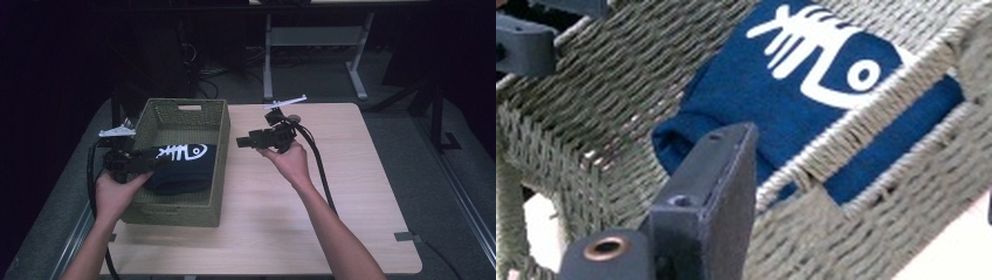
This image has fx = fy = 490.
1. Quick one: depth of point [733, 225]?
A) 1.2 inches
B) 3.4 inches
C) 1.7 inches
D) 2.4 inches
B
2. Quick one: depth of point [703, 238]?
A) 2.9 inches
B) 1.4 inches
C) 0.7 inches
A
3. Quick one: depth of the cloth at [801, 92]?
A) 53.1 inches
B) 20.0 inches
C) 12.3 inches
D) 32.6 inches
C
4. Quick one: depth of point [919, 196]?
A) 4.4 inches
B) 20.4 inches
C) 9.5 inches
C
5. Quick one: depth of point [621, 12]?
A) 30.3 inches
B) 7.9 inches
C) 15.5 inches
C
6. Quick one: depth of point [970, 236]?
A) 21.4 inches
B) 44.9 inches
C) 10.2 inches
C
